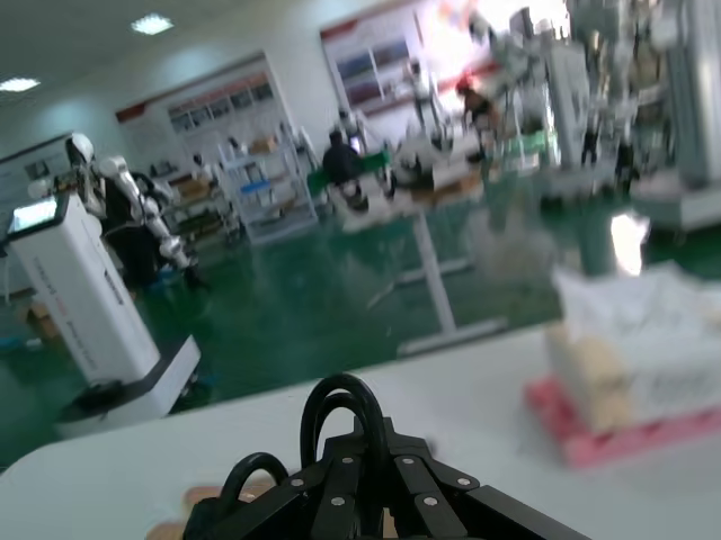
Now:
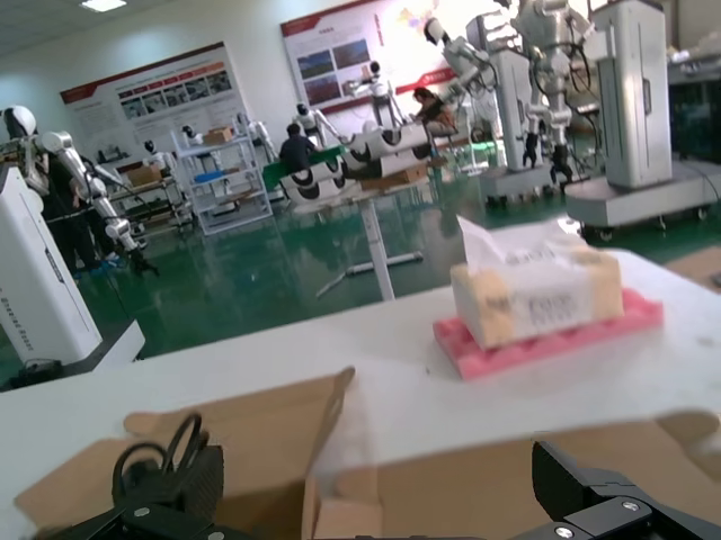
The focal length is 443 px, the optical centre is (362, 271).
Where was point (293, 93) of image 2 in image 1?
[334, 99]
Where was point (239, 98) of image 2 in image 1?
[281, 107]
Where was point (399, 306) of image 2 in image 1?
[474, 355]
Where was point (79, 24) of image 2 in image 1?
[131, 47]
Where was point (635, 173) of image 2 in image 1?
[713, 167]
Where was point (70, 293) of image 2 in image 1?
[128, 313]
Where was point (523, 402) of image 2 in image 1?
[652, 509]
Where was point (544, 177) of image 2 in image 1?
[605, 173]
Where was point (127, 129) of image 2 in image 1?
[177, 144]
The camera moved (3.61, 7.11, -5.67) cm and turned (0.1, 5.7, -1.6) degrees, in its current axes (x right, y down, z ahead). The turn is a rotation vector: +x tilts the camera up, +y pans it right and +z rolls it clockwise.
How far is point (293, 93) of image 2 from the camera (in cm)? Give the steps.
In image 1: (334, 99)
Lens distortion: small
Corrected for the turn = (334, 99) rotated by (-0.1, -5.7, 1.6) degrees = (294, 97)
Shift in y = 97 - 93 = 4 px, too small to triangulate
Estimated depth ≈ 561.8 cm
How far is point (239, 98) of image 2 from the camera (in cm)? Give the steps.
In image 1: (281, 107)
Lens distortion: small
Corrected for the turn = (281, 107) rotated by (-0.1, -5.7, 1.6) degrees = (239, 101)
Shift in y = 101 - 98 = 3 px, too small to triangulate
Estimated depth ≈ 558.9 cm
